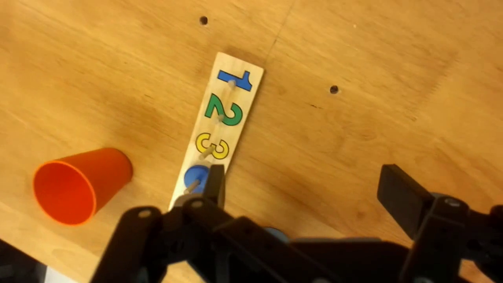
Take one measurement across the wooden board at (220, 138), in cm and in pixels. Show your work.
Physical size ≈ 5.5 cm
Opposite edges: (193, 129), (237, 144)
Apparent size = sqrt((237 - 193)^2 + (144 - 129)^2) = 46 px
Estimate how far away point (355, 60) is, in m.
0.294
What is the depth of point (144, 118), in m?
0.361
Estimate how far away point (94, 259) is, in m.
0.443
